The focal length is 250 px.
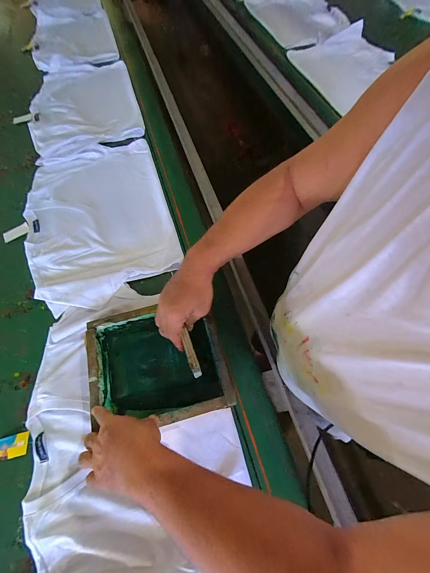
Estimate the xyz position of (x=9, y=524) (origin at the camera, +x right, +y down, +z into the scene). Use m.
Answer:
(-0.353, 0.408, 0.434)

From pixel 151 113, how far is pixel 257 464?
105.5 centimetres

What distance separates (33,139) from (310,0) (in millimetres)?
1498

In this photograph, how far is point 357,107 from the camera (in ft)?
0.977

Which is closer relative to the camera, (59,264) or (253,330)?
(253,330)

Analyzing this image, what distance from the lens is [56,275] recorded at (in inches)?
25.13

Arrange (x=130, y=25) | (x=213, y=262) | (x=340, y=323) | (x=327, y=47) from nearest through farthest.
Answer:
(x=340, y=323)
(x=213, y=262)
(x=327, y=47)
(x=130, y=25)

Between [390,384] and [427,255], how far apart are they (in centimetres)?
13.0

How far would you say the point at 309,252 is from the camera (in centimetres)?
38.7

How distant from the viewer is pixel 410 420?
0.233 m

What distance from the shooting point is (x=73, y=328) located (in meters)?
0.565

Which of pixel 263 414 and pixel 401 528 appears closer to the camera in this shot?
pixel 401 528

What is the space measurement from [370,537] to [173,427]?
34.3 centimetres

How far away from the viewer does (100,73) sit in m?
1.039

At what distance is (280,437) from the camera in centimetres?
49.2

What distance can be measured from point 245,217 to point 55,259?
1.692ft

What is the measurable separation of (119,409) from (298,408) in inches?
13.92

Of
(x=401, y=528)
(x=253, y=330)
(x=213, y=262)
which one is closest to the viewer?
(x=401, y=528)

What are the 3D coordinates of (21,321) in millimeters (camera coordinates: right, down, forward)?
(-449, 82, 588)

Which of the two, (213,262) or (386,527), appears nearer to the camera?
(386,527)

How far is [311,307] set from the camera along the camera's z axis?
350mm

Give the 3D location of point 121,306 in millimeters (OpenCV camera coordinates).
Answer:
(-215, 46, 580)

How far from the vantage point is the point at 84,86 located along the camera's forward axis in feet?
3.299
